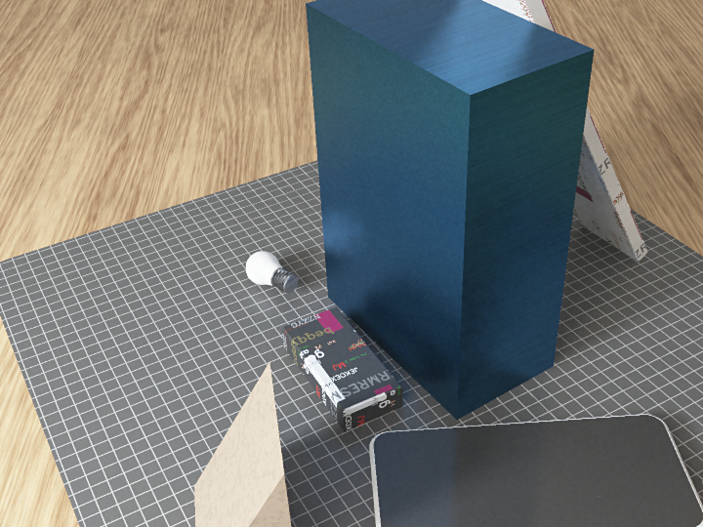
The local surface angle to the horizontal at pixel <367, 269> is 90°.
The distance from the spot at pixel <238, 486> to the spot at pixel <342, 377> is 9.9 cm.
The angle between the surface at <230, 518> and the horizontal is 59°.
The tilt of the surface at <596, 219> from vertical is 30°.
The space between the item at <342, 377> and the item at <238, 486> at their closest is 3.7 cm.
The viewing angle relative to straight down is 53°.
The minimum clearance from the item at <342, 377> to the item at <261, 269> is 3.5 cm.
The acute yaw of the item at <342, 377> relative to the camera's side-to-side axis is 62°.
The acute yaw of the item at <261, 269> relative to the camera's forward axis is 45°.
